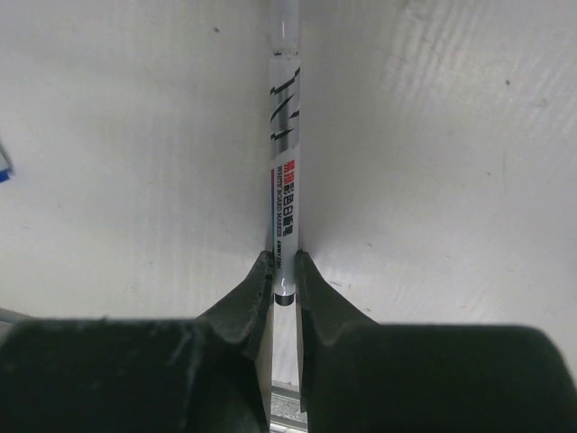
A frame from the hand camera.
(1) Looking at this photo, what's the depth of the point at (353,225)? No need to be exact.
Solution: 14 centimetres
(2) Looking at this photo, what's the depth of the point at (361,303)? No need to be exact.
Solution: 16 centimetres
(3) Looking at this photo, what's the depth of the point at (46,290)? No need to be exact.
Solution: 18 centimetres
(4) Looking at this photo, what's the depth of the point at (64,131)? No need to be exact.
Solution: 14 centimetres
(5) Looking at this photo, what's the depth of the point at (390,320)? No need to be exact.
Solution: 16 centimetres
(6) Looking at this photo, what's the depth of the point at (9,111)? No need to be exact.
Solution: 13 centimetres
